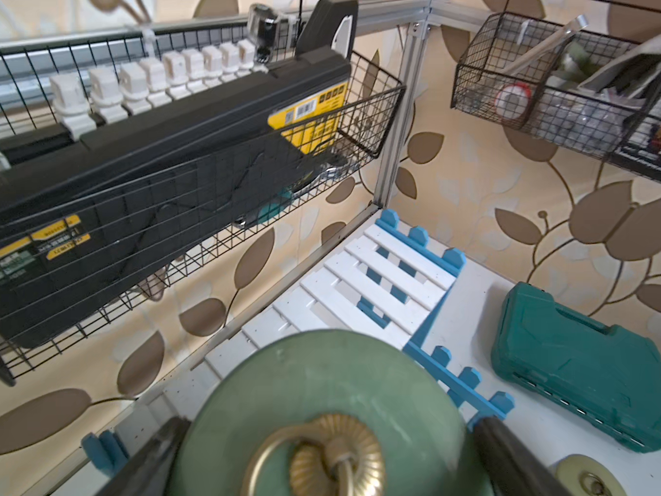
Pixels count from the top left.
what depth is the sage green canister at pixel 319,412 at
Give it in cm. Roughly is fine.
8

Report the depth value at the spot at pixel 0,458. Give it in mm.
357

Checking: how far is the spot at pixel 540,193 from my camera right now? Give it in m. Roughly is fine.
0.66

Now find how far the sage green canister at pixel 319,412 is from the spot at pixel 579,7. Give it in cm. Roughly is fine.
68

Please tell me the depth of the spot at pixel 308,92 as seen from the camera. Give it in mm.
216

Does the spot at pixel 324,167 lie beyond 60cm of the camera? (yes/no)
No.

